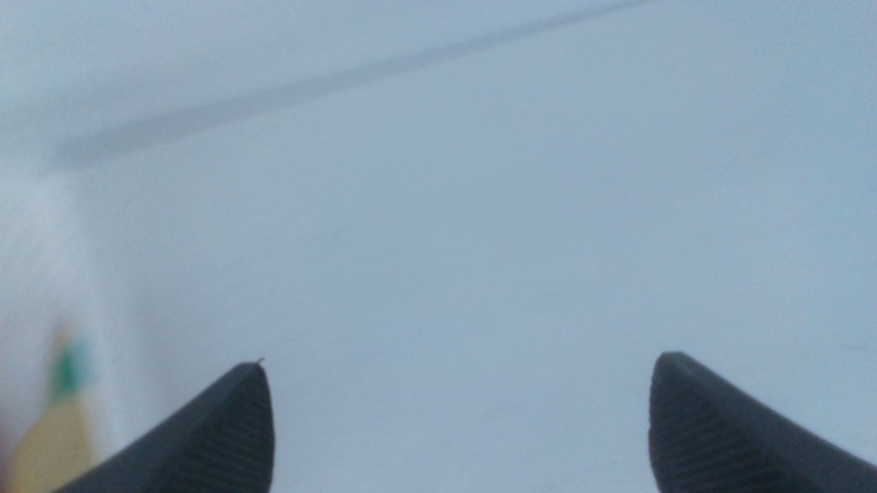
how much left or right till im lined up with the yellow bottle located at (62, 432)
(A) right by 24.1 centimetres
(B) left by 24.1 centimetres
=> (B) left by 24.1 centimetres
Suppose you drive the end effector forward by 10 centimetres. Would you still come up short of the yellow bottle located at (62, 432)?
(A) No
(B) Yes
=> (B) Yes
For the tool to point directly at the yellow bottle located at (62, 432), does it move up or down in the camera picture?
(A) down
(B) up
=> (A) down
